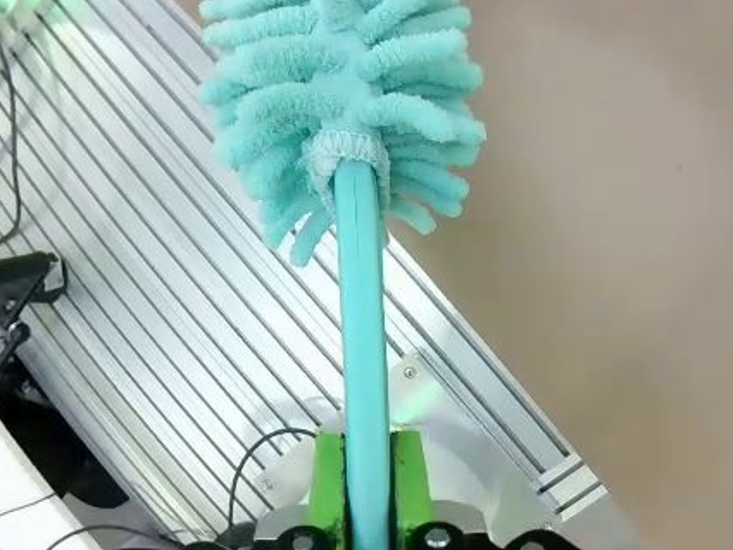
Prompt: Need to know how much deeper pixel (x=518, y=371) is than pixel (x=359, y=66). (in centimetres) Leave out the unit.
Response: 29.1

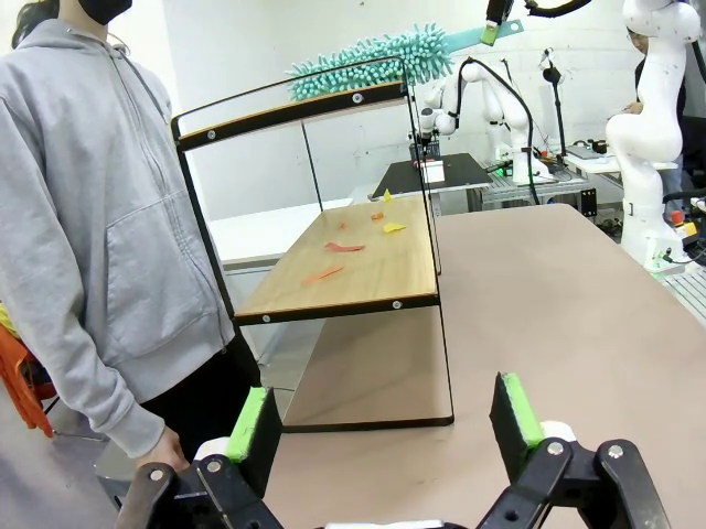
Prompt: Need to know how much deeper pixel (x=222, y=60) is than pixel (x=642, y=380). (in centimetres) Leave out the unit.
Response: 182.2

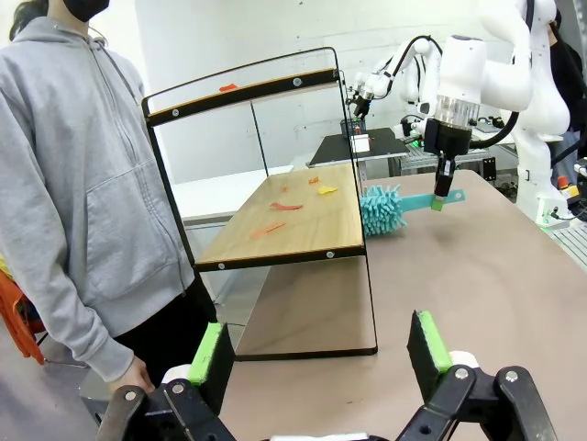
Prompt: Need to know how much deeper pixel (x=79, y=229) is than pixel (x=391, y=406). (in centimetres) Leave out the unit.
Response: 11.9

